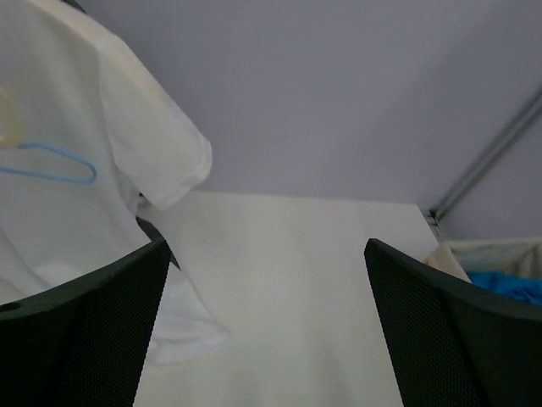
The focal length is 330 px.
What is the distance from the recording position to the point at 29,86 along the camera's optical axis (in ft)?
0.996

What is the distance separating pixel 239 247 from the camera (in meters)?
0.661

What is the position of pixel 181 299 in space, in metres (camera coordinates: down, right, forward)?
(0.150, -0.147, 0.532)

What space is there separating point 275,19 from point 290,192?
0.389 m

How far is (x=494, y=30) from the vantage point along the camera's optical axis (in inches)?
21.89

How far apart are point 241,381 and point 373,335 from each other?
0.256m

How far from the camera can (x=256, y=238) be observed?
27.00 inches

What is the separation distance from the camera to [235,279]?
2.004 feet

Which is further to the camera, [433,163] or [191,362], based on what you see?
[433,163]

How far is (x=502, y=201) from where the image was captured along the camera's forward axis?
2.451ft

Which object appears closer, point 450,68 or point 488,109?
point 450,68

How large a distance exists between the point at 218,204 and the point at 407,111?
43.6cm

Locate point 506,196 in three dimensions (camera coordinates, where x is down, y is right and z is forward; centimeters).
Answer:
(-2.3, 53.1, 73.9)

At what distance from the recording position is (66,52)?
0.932 feet

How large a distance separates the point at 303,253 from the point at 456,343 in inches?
24.09

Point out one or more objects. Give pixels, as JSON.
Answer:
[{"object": "thin blue hanger", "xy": [51, 175]}]

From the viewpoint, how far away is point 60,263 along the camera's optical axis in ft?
1.433

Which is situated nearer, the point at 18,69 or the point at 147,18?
the point at 18,69
